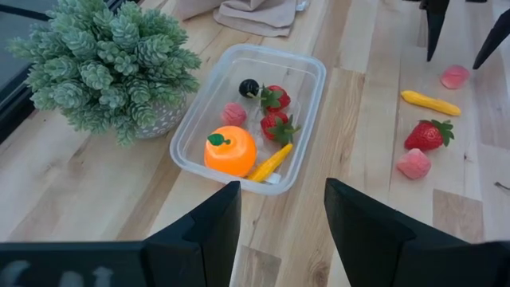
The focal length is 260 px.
Q: if the hand moves 530 mm straight ahead, does it still fall short of the beige cloth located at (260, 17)
True or false?
A: false
Q: How close are the fingertips to the small yellow pepper located at (272, 163), distance-wise?
A: 166 mm
Q: Measured only along the gripper's pointing direction, how far away from the fingertips is the pink berry located at (413, 164)?
A: 141 mm
Q: From the wrist camera, does the pink berry located at (413, 164) show up left or right of the gripper?
A: right
Q: Left/right offset of the strawberry located at (431, 135) with respect to the end effector?
A: 173 mm right
Q: How far forward is the strawberry located at (431, 135), measured from the fingertips along where the gripper points?
A: 162 mm
Q: Find the gripper displacement, left-right and up-down in the camera view, that aligns it with the beige cloth.
A: 6 mm left, 107 mm up
